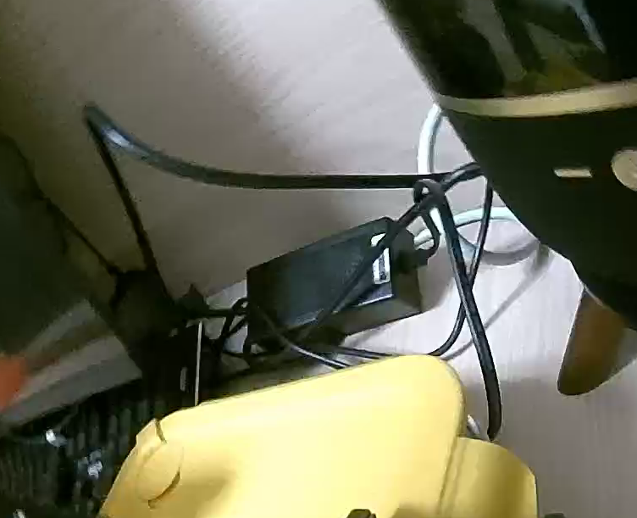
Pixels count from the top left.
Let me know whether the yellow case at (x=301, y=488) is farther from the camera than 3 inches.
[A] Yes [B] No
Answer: [A] Yes
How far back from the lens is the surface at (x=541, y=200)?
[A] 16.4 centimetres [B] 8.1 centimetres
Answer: [A] 16.4 centimetres
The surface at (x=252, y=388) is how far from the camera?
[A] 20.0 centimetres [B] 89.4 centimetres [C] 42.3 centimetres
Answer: [C] 42.3 centimetres
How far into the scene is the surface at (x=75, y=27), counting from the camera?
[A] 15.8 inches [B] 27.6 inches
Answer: [A] 15.8 inches
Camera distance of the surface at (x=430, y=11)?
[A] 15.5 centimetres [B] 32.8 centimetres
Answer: [A] 15.5 centimetres
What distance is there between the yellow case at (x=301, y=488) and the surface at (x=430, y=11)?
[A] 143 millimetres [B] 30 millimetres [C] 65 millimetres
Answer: [A] 143 millimetres
